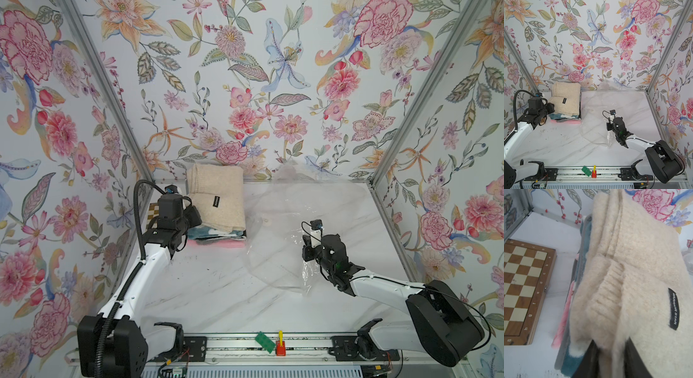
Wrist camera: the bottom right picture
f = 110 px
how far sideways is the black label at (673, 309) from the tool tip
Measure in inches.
right 3.3 in
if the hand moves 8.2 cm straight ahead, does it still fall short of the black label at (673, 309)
no
